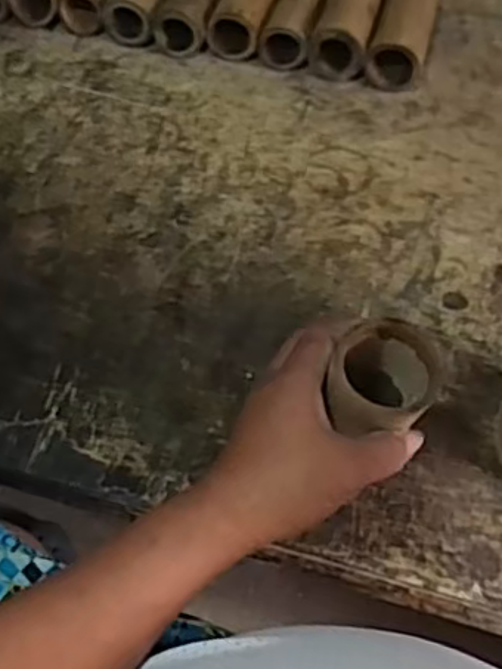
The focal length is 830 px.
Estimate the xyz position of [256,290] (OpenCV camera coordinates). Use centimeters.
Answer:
(0.3, -3.7, 71.7)

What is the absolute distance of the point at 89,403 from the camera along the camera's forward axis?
2.107 ft

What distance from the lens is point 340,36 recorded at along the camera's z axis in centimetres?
85.9

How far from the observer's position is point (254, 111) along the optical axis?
0.85 m

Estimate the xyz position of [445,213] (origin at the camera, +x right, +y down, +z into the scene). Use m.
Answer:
(0.172, -0.109, 0.783)

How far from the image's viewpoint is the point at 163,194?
0.78m

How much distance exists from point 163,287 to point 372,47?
1.130ft

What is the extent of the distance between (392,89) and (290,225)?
227mm

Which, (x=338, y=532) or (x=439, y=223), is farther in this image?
(x=439, y=223)

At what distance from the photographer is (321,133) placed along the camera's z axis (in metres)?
0.84

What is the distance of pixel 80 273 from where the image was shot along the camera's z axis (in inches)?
28.19

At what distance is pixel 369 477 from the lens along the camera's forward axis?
0.45 meters

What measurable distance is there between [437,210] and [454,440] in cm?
24.3

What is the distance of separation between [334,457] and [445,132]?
1.674 ft

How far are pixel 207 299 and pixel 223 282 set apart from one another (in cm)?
2.2

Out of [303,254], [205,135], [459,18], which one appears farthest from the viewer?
[459,18]

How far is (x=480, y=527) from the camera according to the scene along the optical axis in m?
0.59

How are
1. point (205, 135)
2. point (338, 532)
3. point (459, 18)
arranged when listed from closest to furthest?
point (338, 532) → point (205, 135) → point (459, 18)

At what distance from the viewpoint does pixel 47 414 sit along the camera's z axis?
2.088 ft

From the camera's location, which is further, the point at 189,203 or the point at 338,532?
the point at 189,203

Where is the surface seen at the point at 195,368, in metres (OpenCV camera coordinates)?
(-0.045, 0.027, 0.662)

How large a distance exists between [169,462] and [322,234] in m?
0.26
